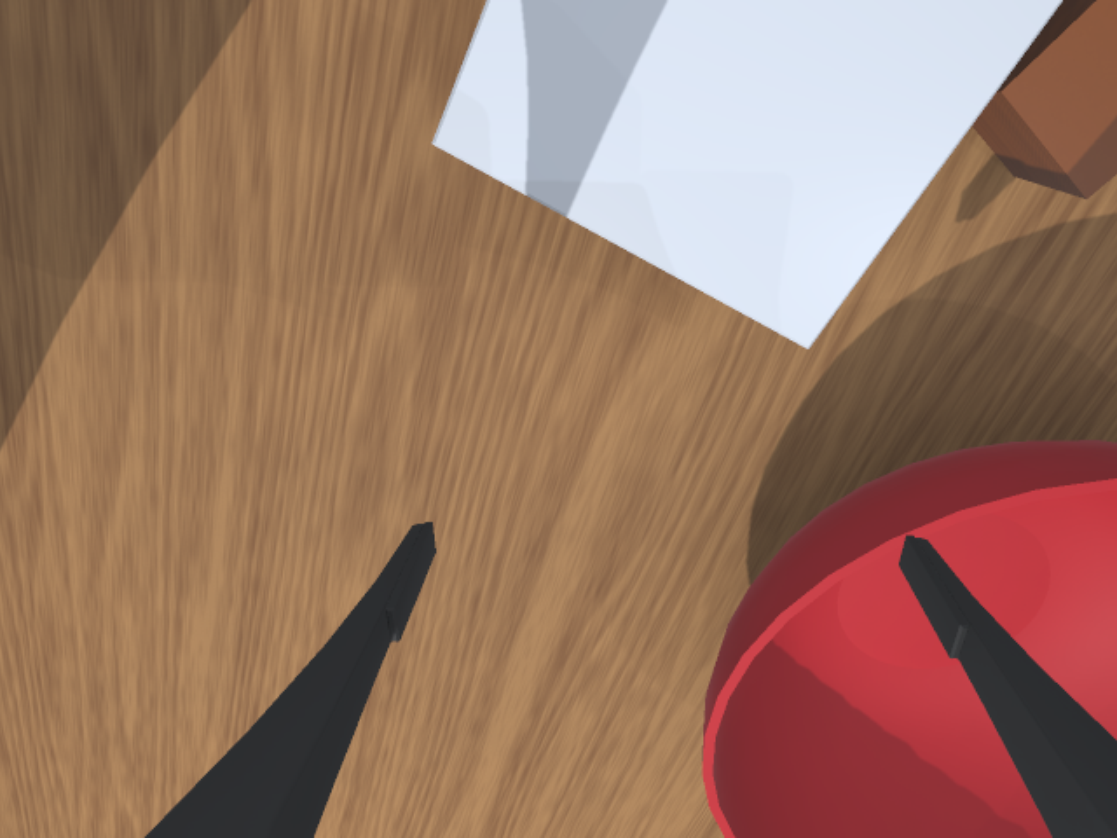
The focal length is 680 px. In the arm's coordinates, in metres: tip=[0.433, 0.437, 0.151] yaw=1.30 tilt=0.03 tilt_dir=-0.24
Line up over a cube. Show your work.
Cube: pixel (1100, 91)
Where the gripper would land: (654, 374)
Error right in the image ≈ 0.088 m
Error up in the image ≈ 0.082 m
Image right, in the arm's axes = (cos(yaw), sin(yaw)) = (cos(1.30), sin(1.30)) = (0.267, 0.964)
Image up, in the arm's axes = (-sin(yaw), cos(yaw)) = (-0.964, 0.267)
Move = error right * image right + error up * image up = 0.088 * (0.267, 0.964) + 0.082 * (-0.964, 0.267) = (-0.056, 0.107) m
Target = tip + move = (0.433, 0.437) + (-0.056, 0.107) = (0.377, 0.544) m
Distance to move = sqrt((-0.056)^2 + 0.107^2) = 0.121 m
Lined up before moving (within 0.02 m)? 0.121 >= 0.02, so no
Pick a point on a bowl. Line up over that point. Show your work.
Bowl: pixel (1089, 596)
Where the gripper would land: (654, 374)
Error right in the image ≈ 0.155 m
Error up in the image ≈ -0.077 m
Image right, in the arm's axes = (cos(yaw), sin(yaw)) = (cos(1.30), sin(1.30)) = (0.267, 0.964)
Image up, in the arm's axes = (-sin(yaw), cos(yaw)) = (-0.964, 0.267)
Move = error right * image right + error up * image up = 0.155 * (0.267, 0.964) + (-0.077) * (-0.964, 0.267) = (0.116, 0.129) m
Target = tip + move = (0.433, 0.437) + (0.116, 0.129) = (0.549, 0.566) m
Distance to move = sqrt(0.116^2 + 0.129^2) = 0.173 m
Lined up before moving (within 0.02 m)? 0.173 >= 0.02, so no
